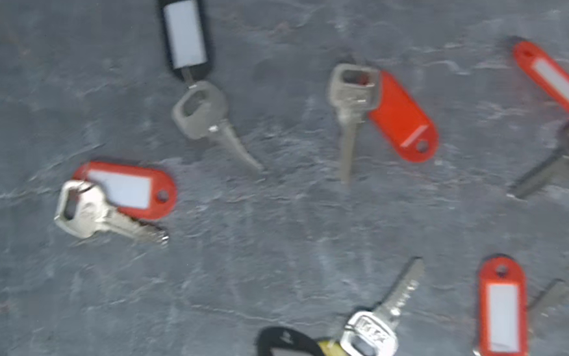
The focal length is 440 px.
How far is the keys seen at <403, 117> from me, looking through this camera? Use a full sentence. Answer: The scene depth at the keys seen at <403, 117> is 20.4 cm.
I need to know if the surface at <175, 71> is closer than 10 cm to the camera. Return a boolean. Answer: False
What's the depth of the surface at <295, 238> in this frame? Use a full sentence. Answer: Relative to the camera, the surface at <295, 238> sits at a depth of 21.2 cm.
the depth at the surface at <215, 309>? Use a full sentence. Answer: Looking through the camera, the surface at <215, 309> is about 21.6 cm away.
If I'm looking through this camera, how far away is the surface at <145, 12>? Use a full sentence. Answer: The camera sees the surface at <145, 12> at a depth of 21.4 cm.
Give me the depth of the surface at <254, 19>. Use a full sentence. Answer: The surface at <254, 19> appears at a camera distance of 21.0 cm.
